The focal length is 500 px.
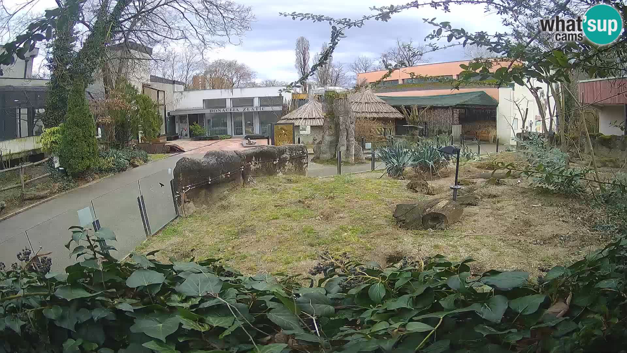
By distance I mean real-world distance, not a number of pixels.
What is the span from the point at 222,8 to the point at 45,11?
14868mm

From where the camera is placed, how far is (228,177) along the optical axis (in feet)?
31.3

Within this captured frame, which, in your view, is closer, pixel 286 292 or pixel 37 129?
pixel 286 292

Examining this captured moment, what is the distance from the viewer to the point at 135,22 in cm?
1670

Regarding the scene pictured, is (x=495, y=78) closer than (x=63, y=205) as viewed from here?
Yes

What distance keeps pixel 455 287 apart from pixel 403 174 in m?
10.2

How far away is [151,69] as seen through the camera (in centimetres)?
2572

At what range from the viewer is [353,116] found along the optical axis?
18484 mm

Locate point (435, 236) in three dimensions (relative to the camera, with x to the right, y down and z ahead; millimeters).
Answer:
(1451, 719, 5961)

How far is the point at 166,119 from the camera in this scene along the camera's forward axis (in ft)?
116

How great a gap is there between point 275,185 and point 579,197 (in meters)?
5.71

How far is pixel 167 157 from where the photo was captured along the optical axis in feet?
68.3

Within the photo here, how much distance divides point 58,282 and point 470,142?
25357mm

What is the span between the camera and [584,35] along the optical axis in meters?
2.01

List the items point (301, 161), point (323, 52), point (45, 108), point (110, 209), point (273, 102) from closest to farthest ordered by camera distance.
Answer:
point (323, 52) < point (110, 209) < point (301, 161) < point (45, 108) < point (273, 102)

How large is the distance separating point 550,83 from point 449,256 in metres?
3.52

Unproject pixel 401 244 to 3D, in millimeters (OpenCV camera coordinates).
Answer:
(1003, 772, 5695)

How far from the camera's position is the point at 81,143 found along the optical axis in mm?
14602

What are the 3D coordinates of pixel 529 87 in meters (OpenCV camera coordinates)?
(1.96, -0.81, 4.52)

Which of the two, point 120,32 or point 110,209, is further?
point 120,32

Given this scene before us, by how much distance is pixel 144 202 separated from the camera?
7.24 meters

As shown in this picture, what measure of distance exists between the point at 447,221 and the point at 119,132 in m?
16.9

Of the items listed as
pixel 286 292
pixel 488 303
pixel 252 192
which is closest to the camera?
pixel 488 303
